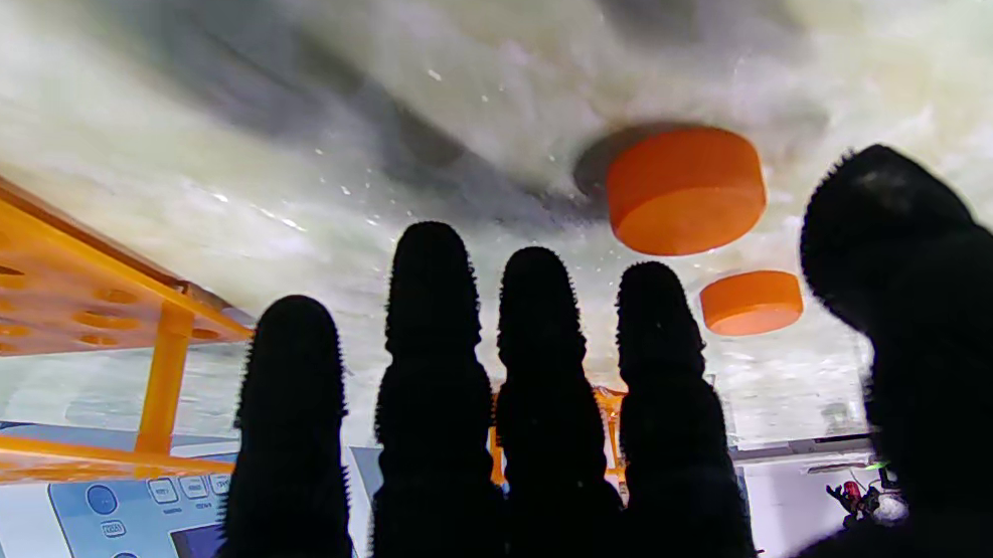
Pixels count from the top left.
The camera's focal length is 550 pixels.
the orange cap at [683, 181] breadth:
31 mm
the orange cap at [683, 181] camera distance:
107 mm
